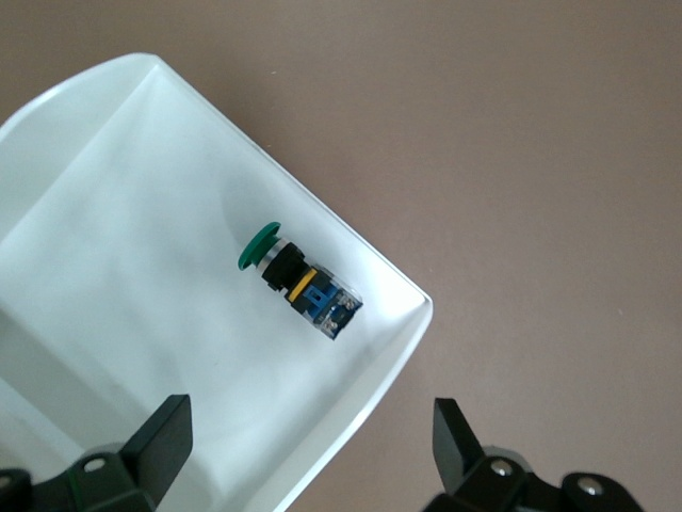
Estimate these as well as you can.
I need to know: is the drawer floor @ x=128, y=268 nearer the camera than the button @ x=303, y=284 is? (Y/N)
N

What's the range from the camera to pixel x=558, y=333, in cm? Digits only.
35.2

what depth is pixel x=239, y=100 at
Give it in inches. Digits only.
14.0

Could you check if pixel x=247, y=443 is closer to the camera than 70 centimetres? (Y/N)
Y

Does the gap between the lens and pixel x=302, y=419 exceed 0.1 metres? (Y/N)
Y

